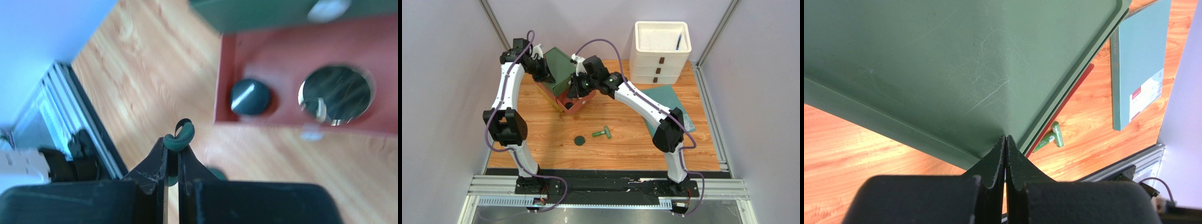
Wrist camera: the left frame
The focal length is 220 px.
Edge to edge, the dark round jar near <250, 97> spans 1.8 inches.
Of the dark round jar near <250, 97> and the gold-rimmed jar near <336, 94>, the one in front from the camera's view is the gold-rimmed jar.
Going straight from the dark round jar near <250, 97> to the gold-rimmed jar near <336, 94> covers 3.1 inches.
